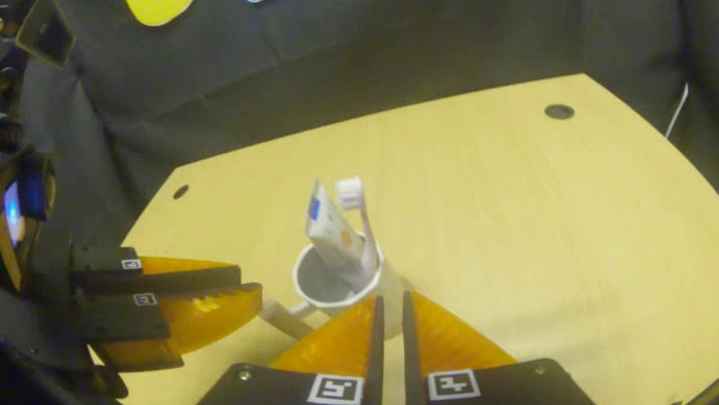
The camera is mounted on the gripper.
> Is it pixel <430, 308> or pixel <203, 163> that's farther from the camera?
Pixel <203, 163>.
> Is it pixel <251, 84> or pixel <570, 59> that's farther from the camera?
Pixel <251, 84>.
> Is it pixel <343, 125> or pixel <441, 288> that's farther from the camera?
Pixel <343, 125>.
